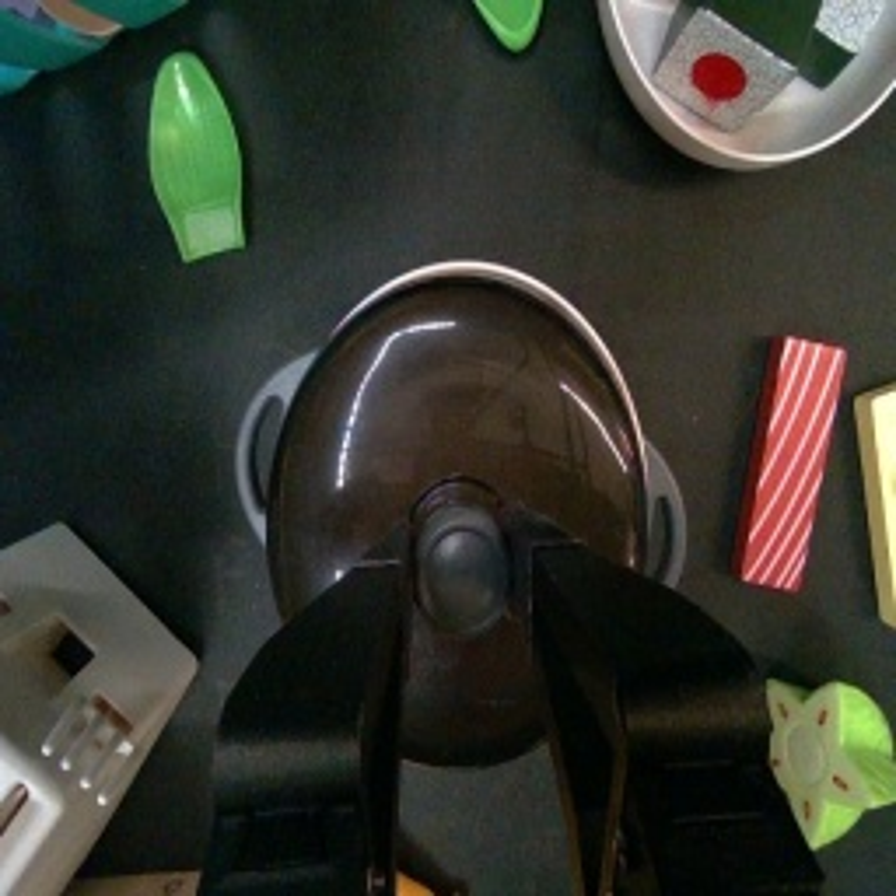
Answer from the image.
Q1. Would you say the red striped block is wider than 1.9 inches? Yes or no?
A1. no

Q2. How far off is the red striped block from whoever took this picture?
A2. 8.7 inches

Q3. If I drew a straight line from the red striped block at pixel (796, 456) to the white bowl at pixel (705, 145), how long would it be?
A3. 4.0 inches

